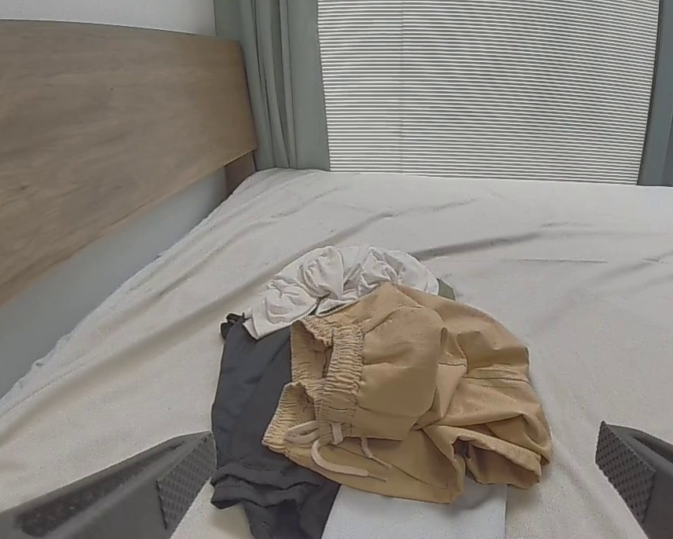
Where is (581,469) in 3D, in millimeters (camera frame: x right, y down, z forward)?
(248, 216, 356)

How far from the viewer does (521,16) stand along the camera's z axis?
1.22 metres

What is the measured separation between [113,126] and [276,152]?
77.5 cm

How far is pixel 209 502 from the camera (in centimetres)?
35.6

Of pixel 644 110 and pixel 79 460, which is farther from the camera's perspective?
pixel 644 110

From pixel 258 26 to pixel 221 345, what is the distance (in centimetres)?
113.4

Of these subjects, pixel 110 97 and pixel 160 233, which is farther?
pixel 160 233

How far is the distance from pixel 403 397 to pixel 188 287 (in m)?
0.52

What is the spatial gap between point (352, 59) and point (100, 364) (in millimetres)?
1312

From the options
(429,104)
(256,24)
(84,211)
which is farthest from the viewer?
(429,104)

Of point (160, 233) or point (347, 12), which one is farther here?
point (347, 12)

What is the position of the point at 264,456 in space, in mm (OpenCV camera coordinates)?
(-72, 178, 376)

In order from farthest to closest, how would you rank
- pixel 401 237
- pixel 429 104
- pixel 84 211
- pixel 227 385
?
pixel 429 104 > pixel 401 237 > pixel 84 211 > pixel 227 385

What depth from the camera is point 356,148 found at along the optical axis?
1526 mm

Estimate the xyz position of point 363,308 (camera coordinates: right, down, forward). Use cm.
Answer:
(3.3, 4.9, 51.1)

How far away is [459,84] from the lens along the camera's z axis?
1370 millimetres

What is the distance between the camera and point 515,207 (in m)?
1.07

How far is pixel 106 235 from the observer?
73.0cm

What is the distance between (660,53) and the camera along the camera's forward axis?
1.14 m

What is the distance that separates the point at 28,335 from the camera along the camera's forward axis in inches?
22.27

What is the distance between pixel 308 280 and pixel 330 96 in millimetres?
1066

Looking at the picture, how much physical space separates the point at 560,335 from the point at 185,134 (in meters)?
0.96

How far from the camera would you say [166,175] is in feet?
3.02
